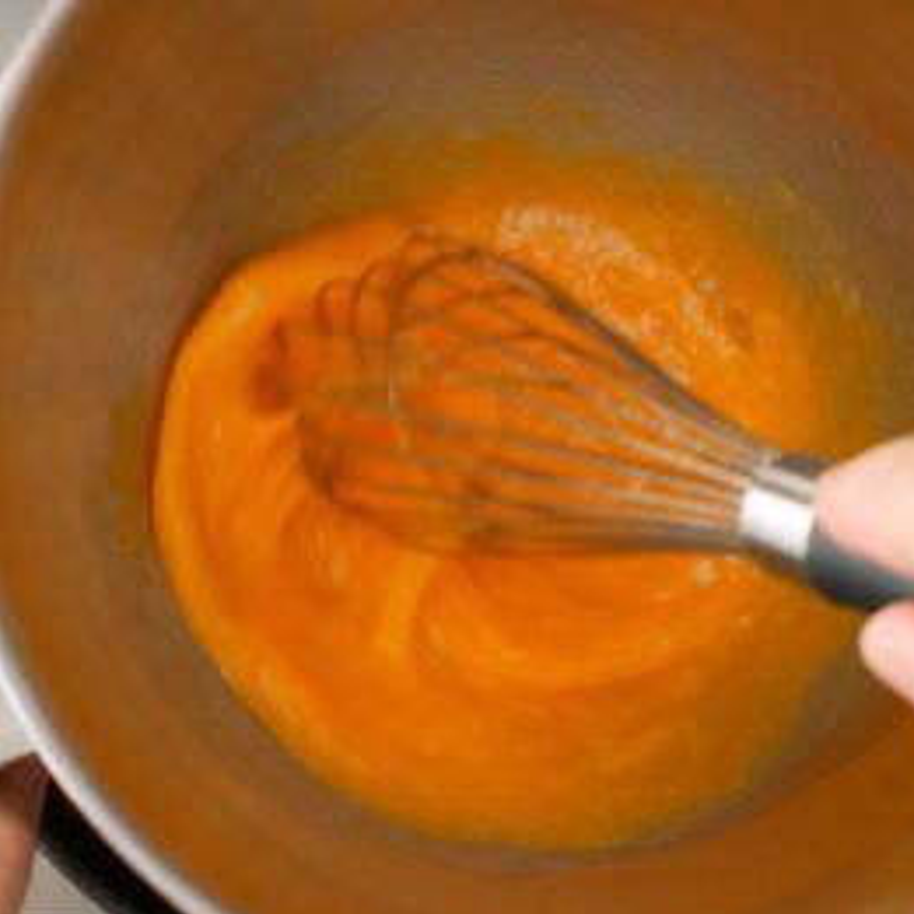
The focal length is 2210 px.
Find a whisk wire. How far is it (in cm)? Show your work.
Location: (509, 414)
Endpoints: (306, 334), (740, 499)
Size in the image = √((740 - 306)² + (499 - 334)²) = 464 px
Actual size ≈ 11.0 cm
Distance = focal length · actual size / size in the image = 2210 · 11.0 / 464 = 52.4 cm
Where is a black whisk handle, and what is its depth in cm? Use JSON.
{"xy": [863, 579], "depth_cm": 38.3}
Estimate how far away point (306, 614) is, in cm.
50.4
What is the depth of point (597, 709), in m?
0.509
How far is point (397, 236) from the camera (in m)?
0.528
